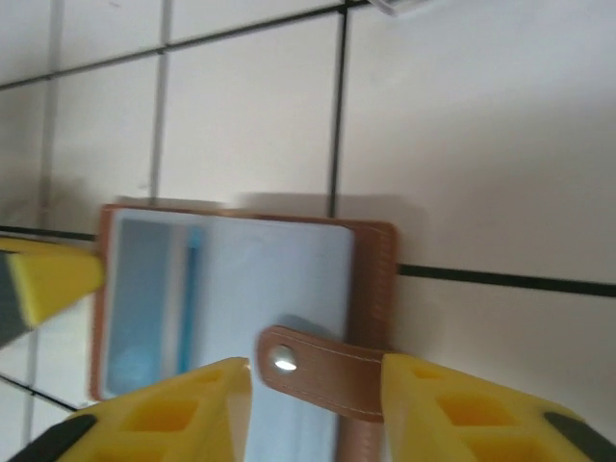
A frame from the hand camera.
> How far does the camera sit from the point at (231, 353)?
15 centimetres
> Compute the norm of the vector from the point at (26, 154) to the point at (591, 197).
31 centimetres
> I'd like the distance from the camera to the point at (591, 197).
11 centimetres
